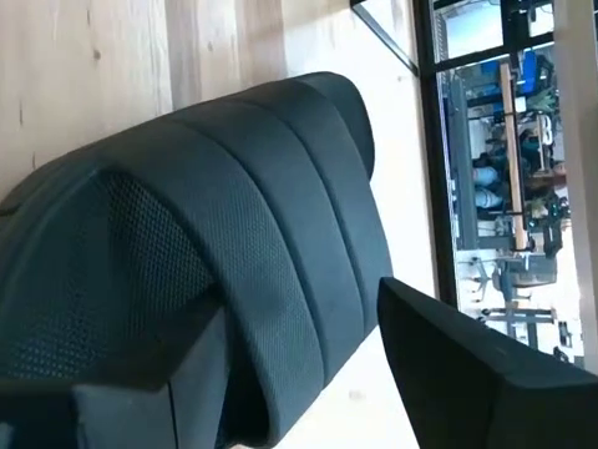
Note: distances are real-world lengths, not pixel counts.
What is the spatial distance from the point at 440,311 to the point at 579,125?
22.0 centimetres

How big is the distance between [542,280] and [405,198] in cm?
364.4

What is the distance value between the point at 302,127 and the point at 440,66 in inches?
17.36

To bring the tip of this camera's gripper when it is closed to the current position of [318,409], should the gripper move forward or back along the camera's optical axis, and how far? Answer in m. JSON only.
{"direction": "forward", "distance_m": 0.114}

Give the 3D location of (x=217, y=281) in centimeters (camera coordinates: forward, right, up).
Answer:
(9.0, -1.8, -1.3)

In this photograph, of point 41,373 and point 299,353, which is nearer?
point 41,373

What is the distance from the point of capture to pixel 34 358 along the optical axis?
2.96 inches

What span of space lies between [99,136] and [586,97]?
0.855 feet

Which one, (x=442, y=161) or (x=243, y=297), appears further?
(x=442, y=161)

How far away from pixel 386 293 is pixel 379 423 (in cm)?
23.9

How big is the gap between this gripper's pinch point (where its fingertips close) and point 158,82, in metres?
0.09

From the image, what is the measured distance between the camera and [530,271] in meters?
3.49

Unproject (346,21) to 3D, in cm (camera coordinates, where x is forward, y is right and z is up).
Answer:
(31.0, 3.6, 15.4)

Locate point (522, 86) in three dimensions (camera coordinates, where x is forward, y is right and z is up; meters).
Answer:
(2.969, 1.582, 0.978)

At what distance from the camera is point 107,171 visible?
0.281 ft

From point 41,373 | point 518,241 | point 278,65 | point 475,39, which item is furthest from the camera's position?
point 475,39

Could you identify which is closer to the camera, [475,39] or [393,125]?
[393,125]

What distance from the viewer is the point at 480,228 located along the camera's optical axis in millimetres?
3132

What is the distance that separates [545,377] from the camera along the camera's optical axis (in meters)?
0.06

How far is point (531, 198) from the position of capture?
3098 millimetres

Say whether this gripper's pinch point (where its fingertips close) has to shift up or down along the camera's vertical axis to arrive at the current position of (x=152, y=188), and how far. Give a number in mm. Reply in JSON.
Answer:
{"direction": "up", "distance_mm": 26}

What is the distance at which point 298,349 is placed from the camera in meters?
0.10

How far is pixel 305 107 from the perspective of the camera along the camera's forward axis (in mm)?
126

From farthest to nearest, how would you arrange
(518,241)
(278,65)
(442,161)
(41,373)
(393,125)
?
1. (518,241)
2. (442,161)
3. (393,125)
4. (278,65)
5. (41,373)

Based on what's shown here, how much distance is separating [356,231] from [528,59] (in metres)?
3.42

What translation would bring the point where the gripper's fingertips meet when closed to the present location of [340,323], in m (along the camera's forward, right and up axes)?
(0.010, 0.008, -0.010)

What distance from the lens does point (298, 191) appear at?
111 millimetres
